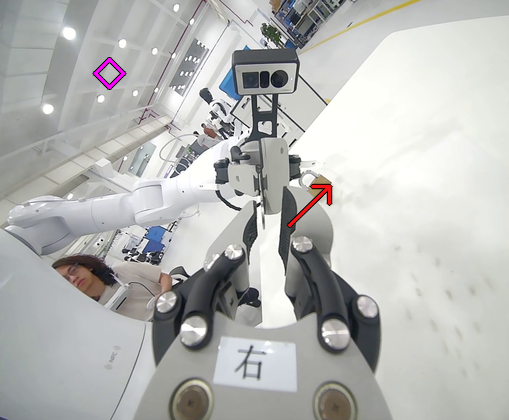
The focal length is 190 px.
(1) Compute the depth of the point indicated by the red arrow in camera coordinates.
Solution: 371 millimetres.
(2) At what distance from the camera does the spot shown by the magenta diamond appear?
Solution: 3902 millimetres.
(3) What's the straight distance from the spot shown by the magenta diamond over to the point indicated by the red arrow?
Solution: 5754 millimetres.
